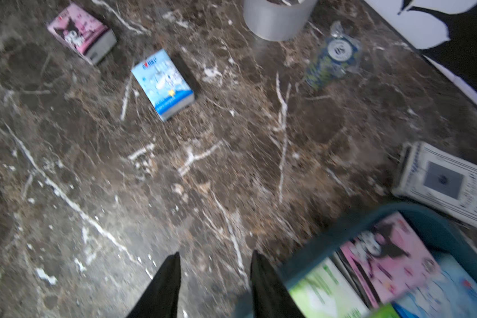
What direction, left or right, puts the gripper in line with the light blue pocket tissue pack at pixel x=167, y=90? My answer: left.
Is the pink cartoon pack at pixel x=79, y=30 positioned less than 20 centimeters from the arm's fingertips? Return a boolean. false
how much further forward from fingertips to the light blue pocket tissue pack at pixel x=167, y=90 Roughly 19.1 centimeters ahead of the tips.
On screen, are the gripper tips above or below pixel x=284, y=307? The gripper tips appear above pixel x=284, y=307 in the photo.
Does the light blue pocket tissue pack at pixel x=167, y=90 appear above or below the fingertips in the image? The light blue pocket tissue pack at pixel x=167, y=90 appears above the fingertips in the image.
